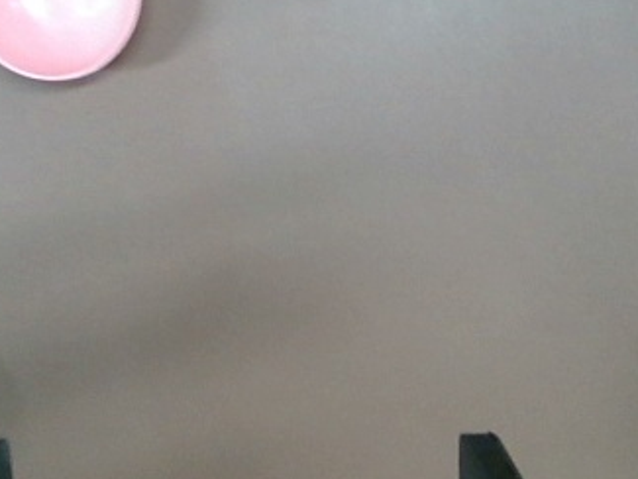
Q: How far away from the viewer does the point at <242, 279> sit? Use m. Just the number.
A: 0.638
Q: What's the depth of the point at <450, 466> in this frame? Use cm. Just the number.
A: 67.3
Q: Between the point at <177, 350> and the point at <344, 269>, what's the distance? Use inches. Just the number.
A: 6.3
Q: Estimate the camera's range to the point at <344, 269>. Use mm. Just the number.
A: 634
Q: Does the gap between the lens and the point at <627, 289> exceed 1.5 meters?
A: no
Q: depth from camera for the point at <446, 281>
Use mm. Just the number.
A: 634
